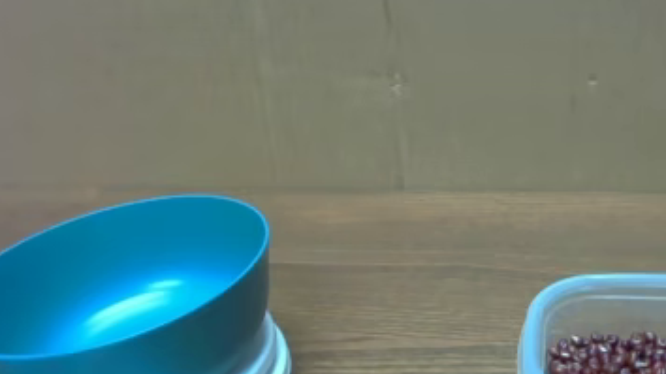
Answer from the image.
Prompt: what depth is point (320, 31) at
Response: About 24.3 in.

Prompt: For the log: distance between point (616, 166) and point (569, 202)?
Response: 2.3 in

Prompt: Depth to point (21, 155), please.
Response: 32.0 in or so.

